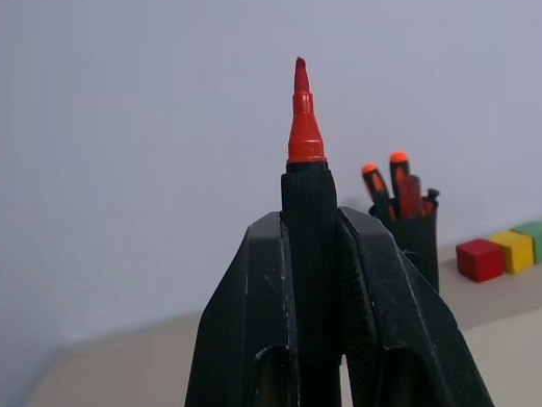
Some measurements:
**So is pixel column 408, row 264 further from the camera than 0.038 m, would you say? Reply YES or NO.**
YES

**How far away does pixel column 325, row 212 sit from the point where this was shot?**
about 9.2 cm

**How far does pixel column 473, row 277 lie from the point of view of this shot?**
about 53.1 cm

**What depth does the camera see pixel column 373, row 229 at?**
about 8.2 cm

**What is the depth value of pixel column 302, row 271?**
about 8.9 cm

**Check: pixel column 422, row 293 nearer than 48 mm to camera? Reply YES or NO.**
NO

